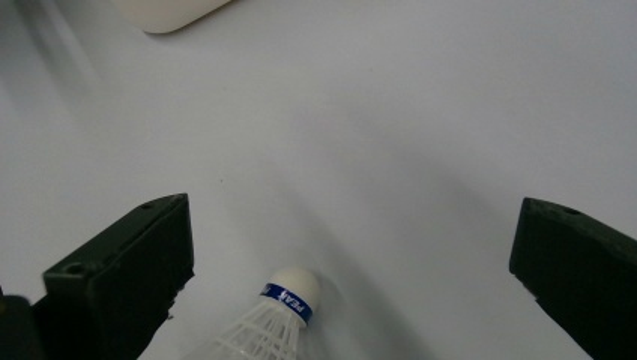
From the viewpoint of this photo, the spot at 492,204 is 17.1 cm away.
The spot at 492,204 and the spot at 495,116 sit about 5.7 cm from each other.
The spot at 212,312 and the spot at 344,180 sit about 9.9 cm from each other.
The z-distance from the camera to the spot at 209,200 is 19.5 cm.
When the spot at 568,155 and the spot at 72,50 are compared by distance to the camera, the closer is the spot at 568,155.
From the camera's viewpoint, the closer of the spot at 495,116 and the spot at 212,312 is the spot at 212,312.
